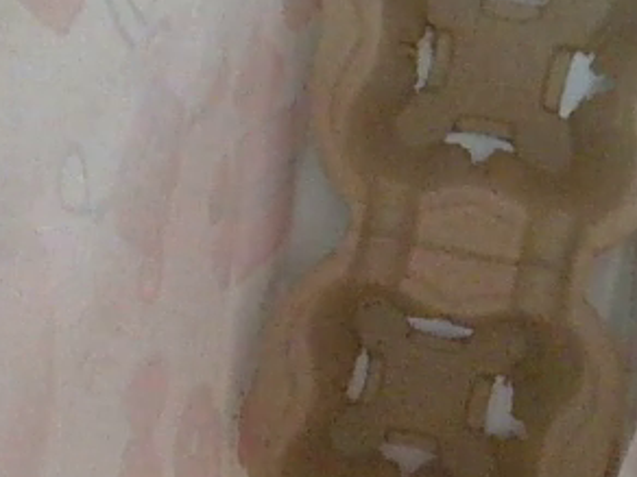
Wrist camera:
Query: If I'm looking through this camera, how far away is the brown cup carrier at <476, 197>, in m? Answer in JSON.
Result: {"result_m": 0.258}
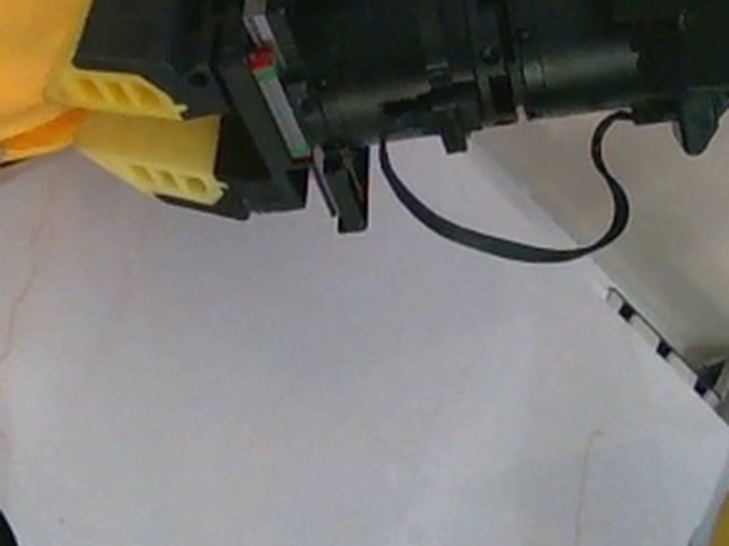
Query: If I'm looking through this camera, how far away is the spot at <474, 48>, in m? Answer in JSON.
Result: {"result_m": 0.279}
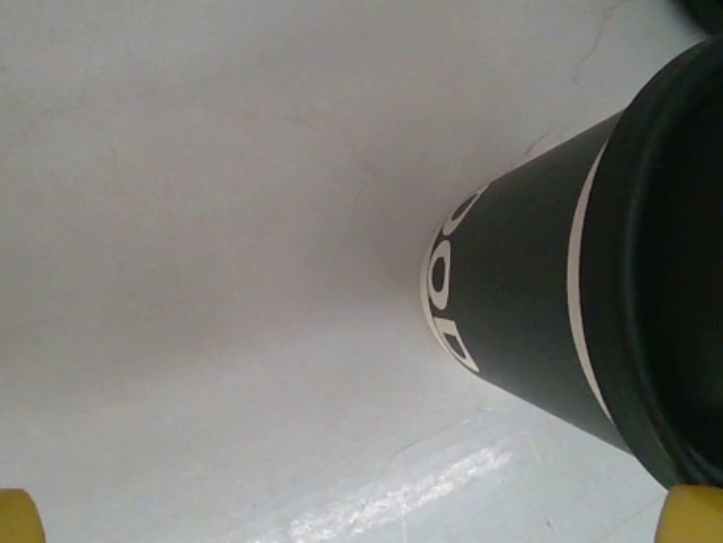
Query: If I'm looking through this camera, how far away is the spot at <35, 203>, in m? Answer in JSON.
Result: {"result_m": 0.165}
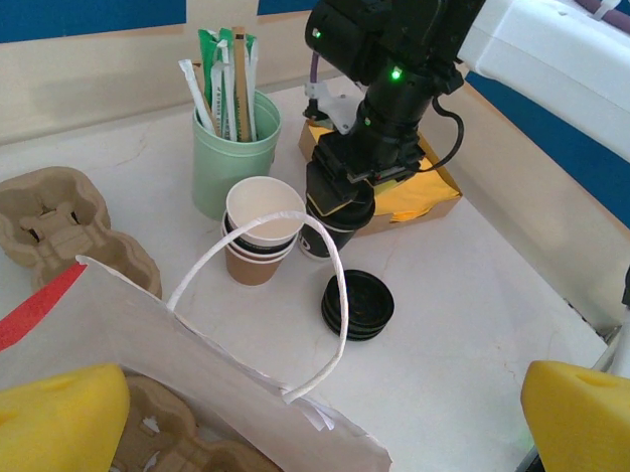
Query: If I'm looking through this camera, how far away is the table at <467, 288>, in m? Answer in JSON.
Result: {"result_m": 0.616}
